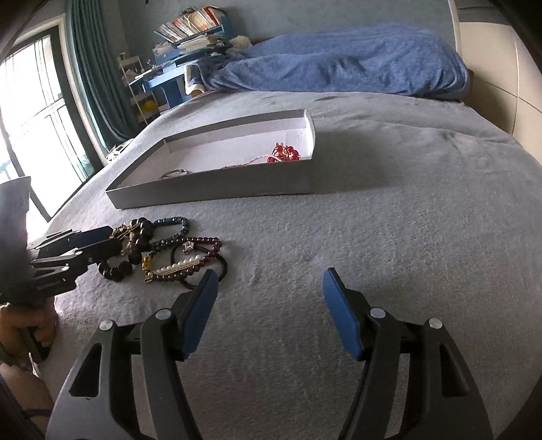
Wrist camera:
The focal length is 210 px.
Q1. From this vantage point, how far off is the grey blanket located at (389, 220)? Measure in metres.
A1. I'd estimate 0.156 m.

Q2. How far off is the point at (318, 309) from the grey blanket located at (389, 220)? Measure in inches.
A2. approx 3.9 in

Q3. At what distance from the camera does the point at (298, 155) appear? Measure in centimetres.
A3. About 24.6 cm from the camera.

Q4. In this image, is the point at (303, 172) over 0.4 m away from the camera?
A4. no

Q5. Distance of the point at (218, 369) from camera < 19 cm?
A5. yes

